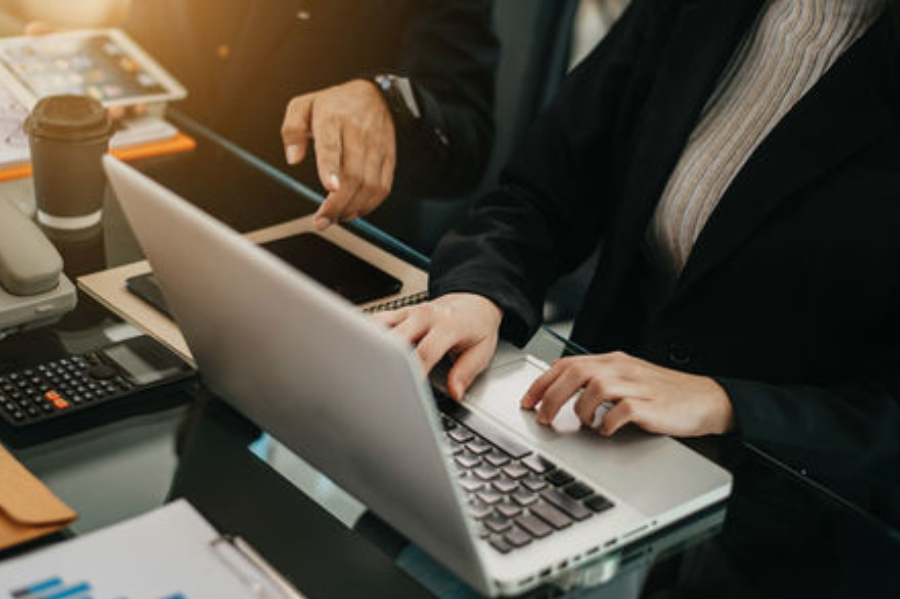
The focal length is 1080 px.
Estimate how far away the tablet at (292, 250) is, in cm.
132.2
